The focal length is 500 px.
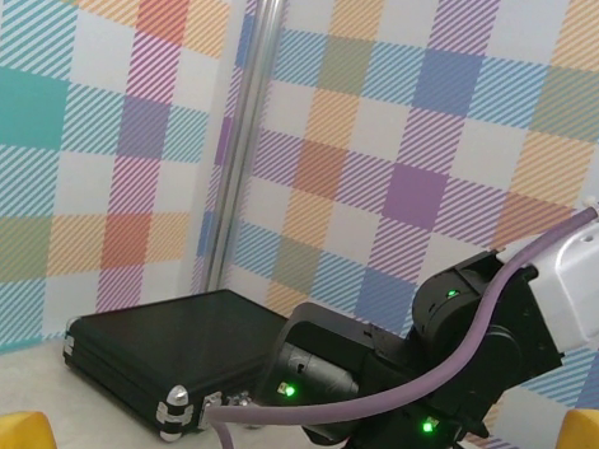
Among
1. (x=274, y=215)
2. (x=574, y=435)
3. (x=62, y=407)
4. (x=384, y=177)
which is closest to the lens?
(x=574, y=435)

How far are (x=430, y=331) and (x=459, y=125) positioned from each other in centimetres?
53.8

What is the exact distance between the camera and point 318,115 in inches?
34.25

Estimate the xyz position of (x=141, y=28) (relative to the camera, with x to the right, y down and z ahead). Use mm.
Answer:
(-221, -274, 711)

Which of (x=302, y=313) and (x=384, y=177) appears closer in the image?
(x=302, y=313)

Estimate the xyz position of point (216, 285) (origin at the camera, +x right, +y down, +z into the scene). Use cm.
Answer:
(-16.1, 12.0, 97.2)

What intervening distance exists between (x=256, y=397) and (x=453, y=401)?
0.109 m

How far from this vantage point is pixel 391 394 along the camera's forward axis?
242mm

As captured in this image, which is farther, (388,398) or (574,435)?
(388,398)

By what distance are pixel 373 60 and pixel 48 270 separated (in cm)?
58.3

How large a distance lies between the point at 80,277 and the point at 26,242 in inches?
4.26

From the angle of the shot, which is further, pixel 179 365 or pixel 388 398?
pixel 179 365

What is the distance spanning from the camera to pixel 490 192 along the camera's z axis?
729 millimetres

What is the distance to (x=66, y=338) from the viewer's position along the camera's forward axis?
60.3 cm

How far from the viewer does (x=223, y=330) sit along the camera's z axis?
0.680m

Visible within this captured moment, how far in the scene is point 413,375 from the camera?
270 millimetres

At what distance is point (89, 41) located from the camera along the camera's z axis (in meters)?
0.650

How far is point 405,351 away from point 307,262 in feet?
1.967

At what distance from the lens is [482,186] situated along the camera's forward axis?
73.4 cm

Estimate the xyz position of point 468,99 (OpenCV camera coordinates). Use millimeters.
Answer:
(249, -182, 741)

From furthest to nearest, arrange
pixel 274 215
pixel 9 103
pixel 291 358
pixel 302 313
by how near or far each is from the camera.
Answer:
pixel 274 215 → pixel 9 103 → pixel 302 313 → pixel 291 358

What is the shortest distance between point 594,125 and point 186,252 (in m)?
0.676

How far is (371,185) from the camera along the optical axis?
82.5 centimetres
